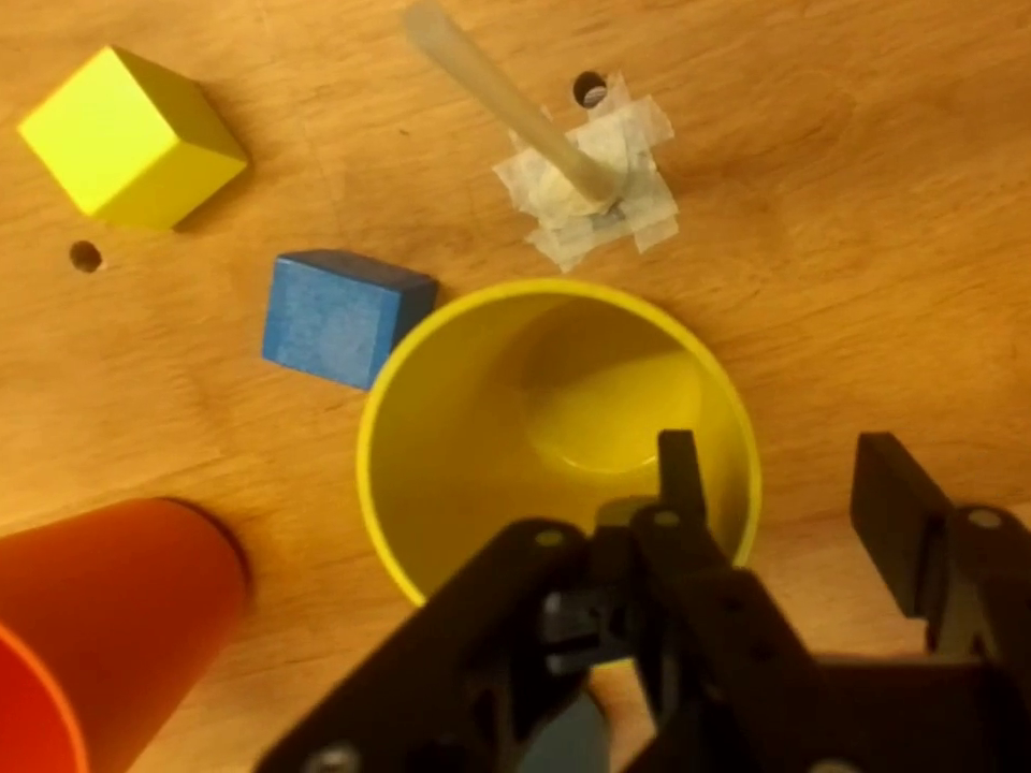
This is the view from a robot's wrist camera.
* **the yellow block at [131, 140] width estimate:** 0.045 metres
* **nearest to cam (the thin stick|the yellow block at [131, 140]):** The thin stick
